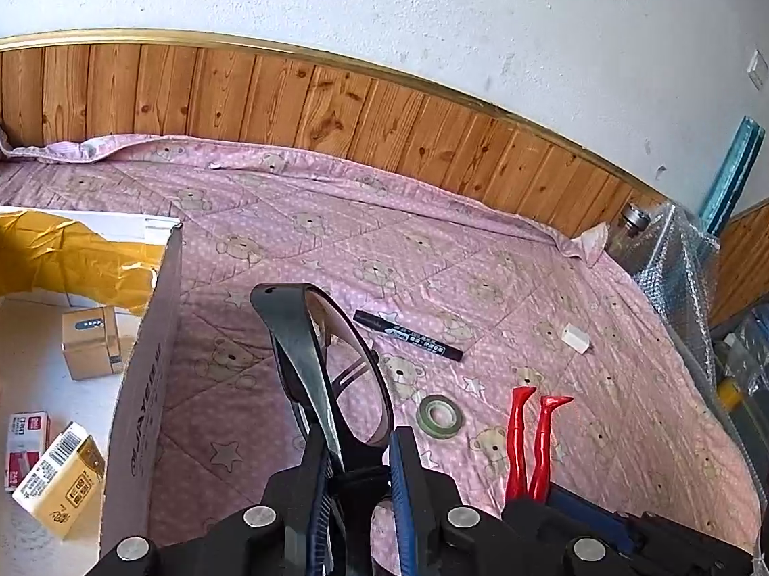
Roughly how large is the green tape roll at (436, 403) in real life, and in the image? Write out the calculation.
True size ≈ 4.8 cm
Opposite edges: (418, 406), (461, 427)
Size in pixels = √((461 − 418)² + (427 − 406)²) = 48 px
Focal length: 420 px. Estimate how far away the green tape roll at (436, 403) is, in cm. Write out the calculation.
Distance from the camera = focal length × true size ÷ size in pixels = 420 × 4.8 ÷ 48 = 42.0 cm
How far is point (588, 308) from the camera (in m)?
0.673
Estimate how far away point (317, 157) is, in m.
0.630
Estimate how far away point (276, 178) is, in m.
0.627
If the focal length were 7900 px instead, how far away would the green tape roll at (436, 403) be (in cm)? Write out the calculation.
Distance from the camera = focal length × true size ÷ size in pixels = 7900 × 4.8 ÷ 48 = 790.0 cm
